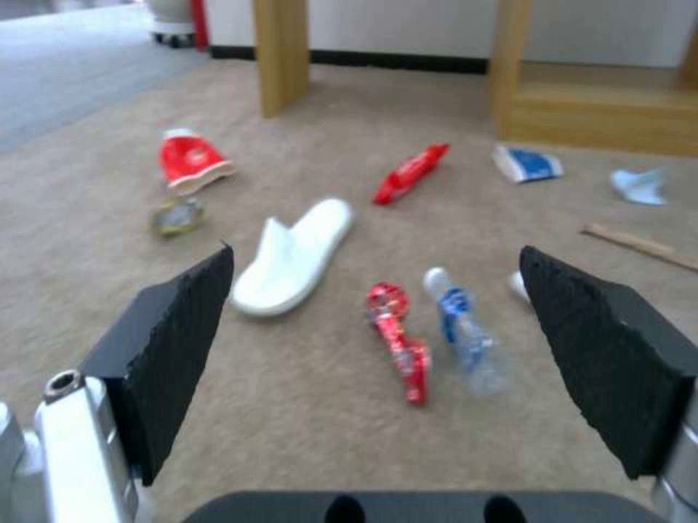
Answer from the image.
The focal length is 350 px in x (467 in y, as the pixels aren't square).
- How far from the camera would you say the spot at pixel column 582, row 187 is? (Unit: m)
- About 0.753m
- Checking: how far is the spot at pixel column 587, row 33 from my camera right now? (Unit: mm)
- About 1327mm
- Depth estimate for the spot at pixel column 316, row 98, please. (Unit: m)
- About 1.229m
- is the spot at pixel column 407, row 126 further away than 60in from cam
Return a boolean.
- False
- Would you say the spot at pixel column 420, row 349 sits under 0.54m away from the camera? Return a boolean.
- True
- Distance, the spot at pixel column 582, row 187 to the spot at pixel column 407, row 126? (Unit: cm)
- About 46.6cm
